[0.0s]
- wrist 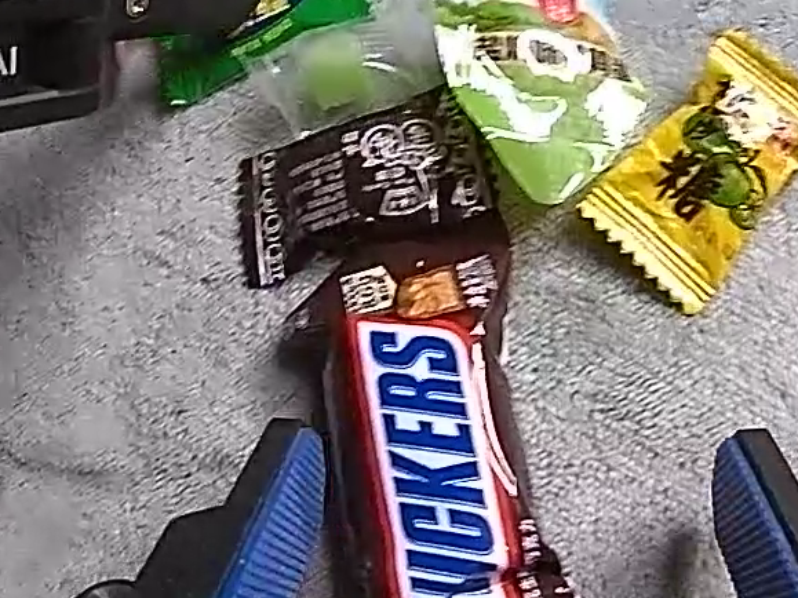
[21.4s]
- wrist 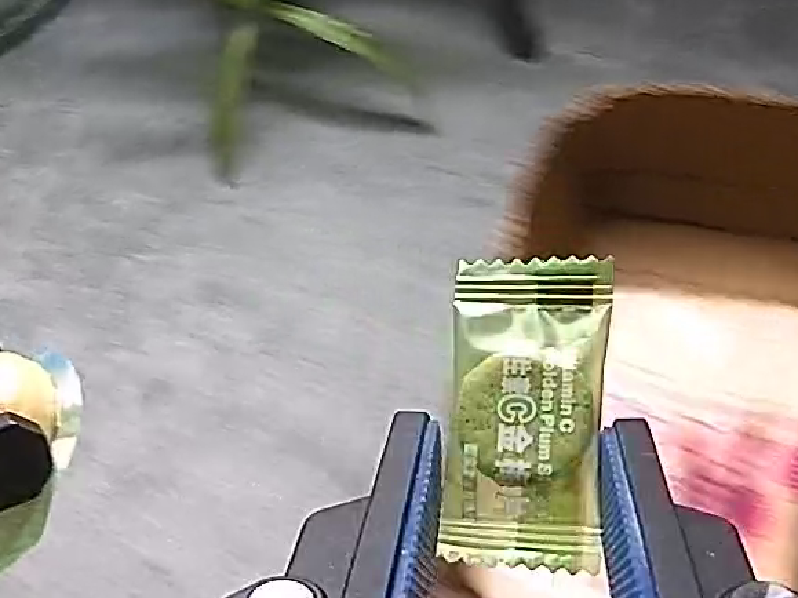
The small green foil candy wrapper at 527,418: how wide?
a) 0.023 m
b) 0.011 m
a) 0.023 m
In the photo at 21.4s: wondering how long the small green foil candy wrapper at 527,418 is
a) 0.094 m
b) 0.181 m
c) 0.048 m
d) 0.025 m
c) 0.048 m
